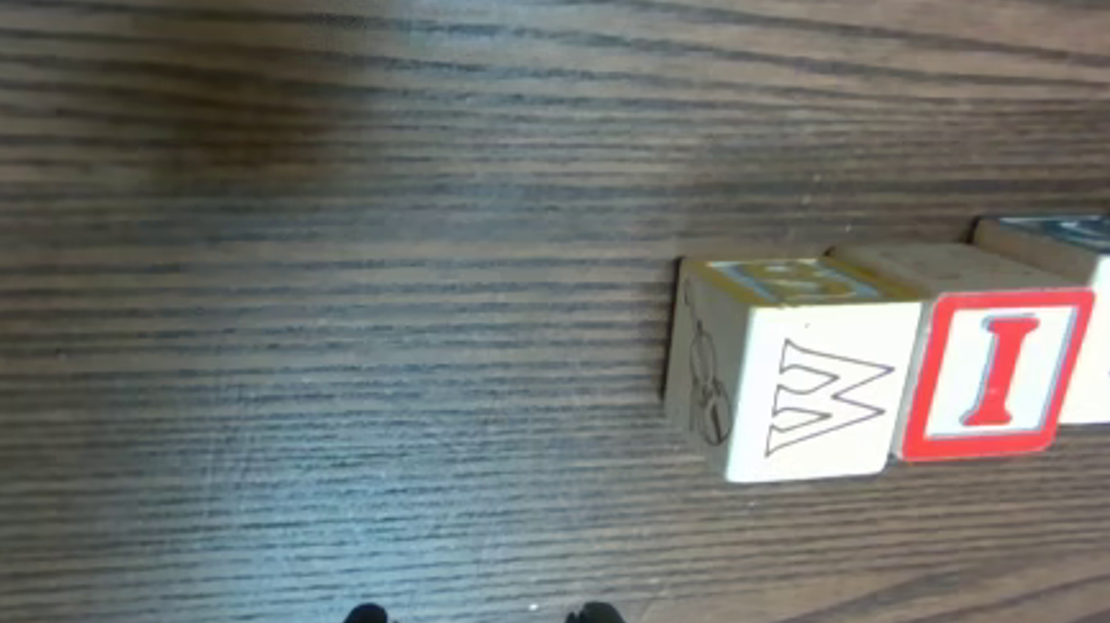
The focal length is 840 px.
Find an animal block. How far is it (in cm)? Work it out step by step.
Location: (793, 329)
Edges: (669, 355), (900, 386)
Apparent span = √((900 − 669)² + (386 − 355)²) = 233 px
Actual span ≈ 3.8 cm
Depth = focal length × actual span ÷ apparent span = 840 × 3.8 ÷ 233 = 13.7 cm
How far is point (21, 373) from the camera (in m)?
0.139
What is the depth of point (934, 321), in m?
0.130
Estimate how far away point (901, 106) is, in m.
0.147
